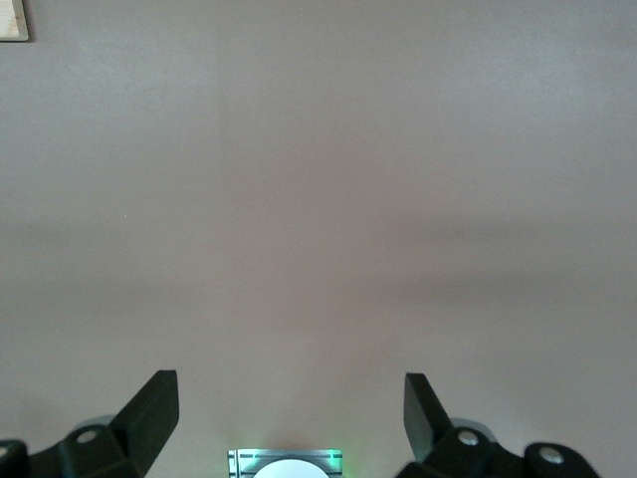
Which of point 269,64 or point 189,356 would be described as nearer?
point 269,64

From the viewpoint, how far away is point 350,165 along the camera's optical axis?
52.5 centimetres

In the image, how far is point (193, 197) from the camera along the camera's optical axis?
533mm

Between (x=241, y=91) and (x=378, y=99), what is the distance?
17.8 cm

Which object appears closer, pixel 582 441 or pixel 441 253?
pixel 441 253

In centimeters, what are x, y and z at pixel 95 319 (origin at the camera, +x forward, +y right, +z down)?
(58.2, -34.4, 12.0)

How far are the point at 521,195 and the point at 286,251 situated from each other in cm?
34.2

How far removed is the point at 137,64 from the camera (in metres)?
0.485

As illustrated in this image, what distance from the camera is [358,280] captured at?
57.1 cm

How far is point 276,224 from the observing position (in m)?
0.546

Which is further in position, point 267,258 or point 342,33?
point 267,258

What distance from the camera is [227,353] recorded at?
1.975 ft

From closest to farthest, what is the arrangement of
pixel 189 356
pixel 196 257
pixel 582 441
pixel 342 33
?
pixel 342 33, pixel 196 257, pixel 189 356, pixel 582 441

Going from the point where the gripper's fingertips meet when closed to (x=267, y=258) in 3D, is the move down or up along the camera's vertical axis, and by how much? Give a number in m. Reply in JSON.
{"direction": "up", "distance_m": 0.034}

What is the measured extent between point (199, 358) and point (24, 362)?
27.6 centimetres

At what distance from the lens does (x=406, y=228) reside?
0.550 meters

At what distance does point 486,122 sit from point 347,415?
0.498 metres

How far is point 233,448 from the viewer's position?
654mm

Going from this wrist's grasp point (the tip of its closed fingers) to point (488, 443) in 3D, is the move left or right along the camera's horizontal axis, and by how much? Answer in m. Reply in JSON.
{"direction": "right", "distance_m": 0.055}

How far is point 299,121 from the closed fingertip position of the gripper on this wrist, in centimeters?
40.7

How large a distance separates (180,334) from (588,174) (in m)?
0.638

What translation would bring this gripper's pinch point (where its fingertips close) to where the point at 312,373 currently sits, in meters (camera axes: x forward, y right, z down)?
(0.451, -0.003, 0.153)

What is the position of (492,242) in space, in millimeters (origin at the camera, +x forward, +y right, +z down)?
(558, 249, 3)

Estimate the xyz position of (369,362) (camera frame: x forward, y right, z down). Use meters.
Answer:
(0.611, 0.077, 0.194)

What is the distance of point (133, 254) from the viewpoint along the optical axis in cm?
55.5

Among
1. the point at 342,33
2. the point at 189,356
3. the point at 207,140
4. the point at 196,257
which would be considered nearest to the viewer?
the point at 342,33

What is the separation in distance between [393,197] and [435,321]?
20.6 cm
